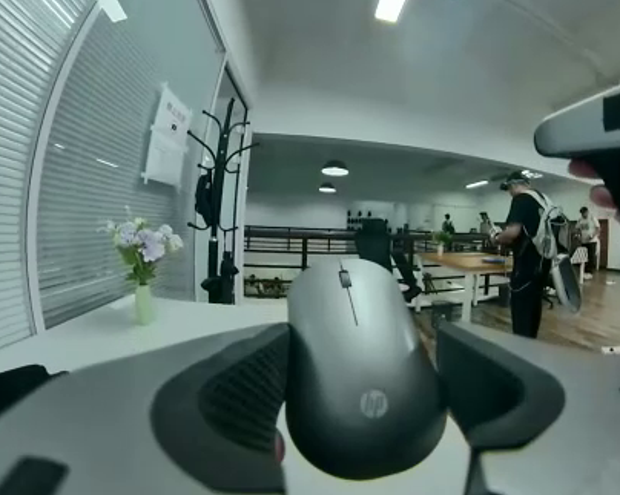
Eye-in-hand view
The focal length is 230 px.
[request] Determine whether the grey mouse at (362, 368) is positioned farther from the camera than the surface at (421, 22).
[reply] no
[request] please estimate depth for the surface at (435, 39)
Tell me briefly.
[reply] About 1.90 m.
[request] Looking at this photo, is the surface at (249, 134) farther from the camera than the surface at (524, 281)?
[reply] yes
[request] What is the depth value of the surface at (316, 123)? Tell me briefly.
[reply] Maybe 2.48 m.
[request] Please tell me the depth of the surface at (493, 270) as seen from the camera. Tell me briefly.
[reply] 1.55 m, roughly.
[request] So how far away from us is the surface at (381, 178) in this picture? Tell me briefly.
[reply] Maybe 5.01 m.
